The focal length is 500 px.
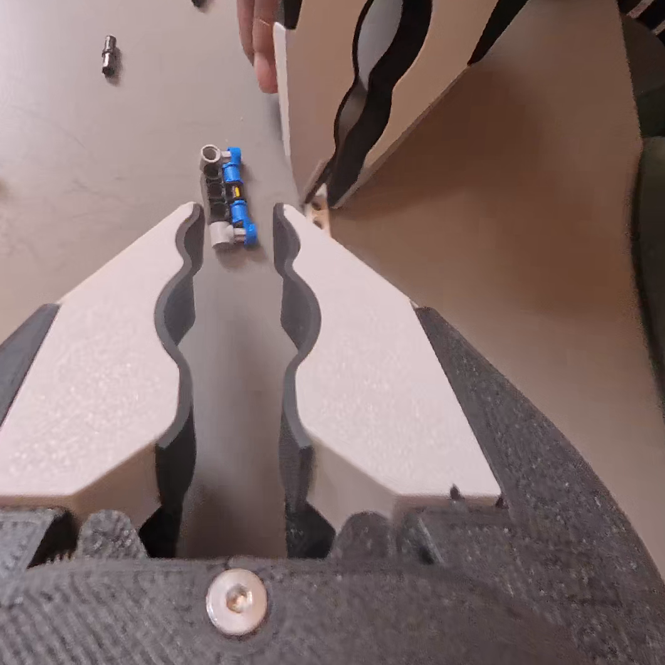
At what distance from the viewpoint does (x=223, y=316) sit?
0.169 m

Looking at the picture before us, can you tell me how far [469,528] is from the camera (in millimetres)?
69

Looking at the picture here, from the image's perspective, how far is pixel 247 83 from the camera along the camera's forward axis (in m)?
0.194

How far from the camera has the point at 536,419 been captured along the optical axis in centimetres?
8.4

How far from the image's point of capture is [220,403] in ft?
0.534

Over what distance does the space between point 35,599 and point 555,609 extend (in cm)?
5.4

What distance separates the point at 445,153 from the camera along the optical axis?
0.223 metres

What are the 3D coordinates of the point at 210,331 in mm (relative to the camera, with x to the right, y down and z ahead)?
(-43, -2, 166)

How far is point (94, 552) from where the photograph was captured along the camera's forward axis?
0.188 ft

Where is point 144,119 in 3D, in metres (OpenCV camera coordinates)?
(-0.073, -0.082, 0.173)

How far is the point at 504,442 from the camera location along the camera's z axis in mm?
79

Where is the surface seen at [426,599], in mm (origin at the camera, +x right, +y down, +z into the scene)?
(8, 26, 58)

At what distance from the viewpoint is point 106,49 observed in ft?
0.548
